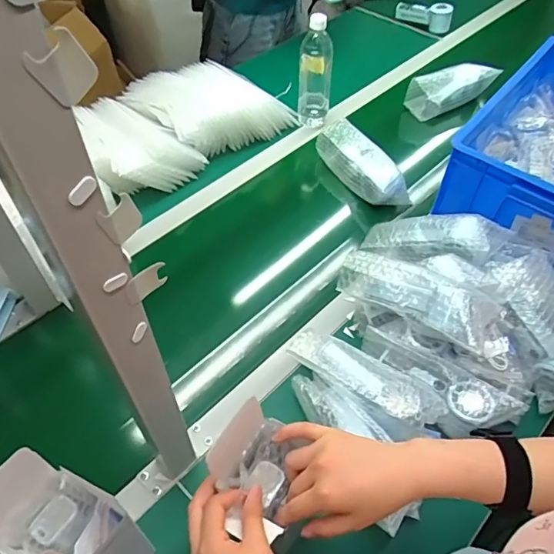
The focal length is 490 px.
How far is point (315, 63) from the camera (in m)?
0.979
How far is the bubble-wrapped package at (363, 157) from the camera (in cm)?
94.2
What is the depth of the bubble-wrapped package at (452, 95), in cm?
110.1
